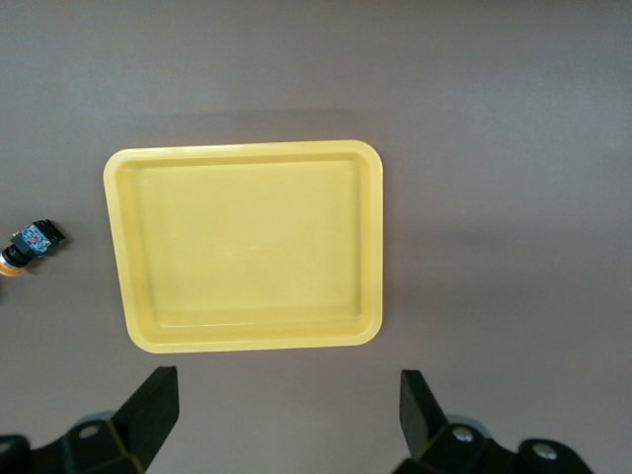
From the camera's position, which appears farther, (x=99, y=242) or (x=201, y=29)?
(x=99, y=242)

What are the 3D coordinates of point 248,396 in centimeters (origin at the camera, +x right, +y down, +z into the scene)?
(-10.2, 23.0, 55.4)

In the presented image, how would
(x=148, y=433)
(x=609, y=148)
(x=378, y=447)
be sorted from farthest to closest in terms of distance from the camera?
(x=378, y=447) > (x=609, y=148) > (x=148, y=433)

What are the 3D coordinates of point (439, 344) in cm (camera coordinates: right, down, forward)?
(17.3, 15.0, 54.1)

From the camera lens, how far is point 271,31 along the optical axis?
1.471 feet

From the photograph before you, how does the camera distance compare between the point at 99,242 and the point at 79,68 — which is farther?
the point at 99,242

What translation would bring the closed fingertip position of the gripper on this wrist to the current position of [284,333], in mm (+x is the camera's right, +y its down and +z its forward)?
(-35, 69, 358)

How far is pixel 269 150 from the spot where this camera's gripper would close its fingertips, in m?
0.333

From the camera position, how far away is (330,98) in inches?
18.35

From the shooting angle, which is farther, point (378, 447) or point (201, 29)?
point (378, 447)

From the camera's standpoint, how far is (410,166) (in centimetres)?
48.6

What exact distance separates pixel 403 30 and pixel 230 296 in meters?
0.400

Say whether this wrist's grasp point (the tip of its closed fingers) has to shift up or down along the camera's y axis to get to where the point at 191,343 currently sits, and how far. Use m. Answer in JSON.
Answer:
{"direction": "down", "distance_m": 0.080}

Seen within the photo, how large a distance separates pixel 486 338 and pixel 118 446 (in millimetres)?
534

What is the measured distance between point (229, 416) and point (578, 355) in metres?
0.517

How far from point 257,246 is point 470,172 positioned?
292 millimetres

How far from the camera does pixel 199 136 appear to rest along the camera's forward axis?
0.473 metres

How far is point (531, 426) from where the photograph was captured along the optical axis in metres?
0.574

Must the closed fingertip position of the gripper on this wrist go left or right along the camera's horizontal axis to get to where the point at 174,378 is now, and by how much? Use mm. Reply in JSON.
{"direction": "left", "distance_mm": 45}

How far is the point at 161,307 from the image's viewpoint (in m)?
0.522

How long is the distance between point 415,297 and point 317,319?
138 millimetres

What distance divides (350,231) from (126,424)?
40.7 centimetres

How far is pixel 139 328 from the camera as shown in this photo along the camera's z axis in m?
0.505

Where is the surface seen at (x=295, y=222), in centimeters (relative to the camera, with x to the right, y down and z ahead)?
(-3.0, -2.1, 49.9)

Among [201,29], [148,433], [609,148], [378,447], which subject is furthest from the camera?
[378,447]

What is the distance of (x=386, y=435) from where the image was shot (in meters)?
0.573

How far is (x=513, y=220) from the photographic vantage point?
50.4cm
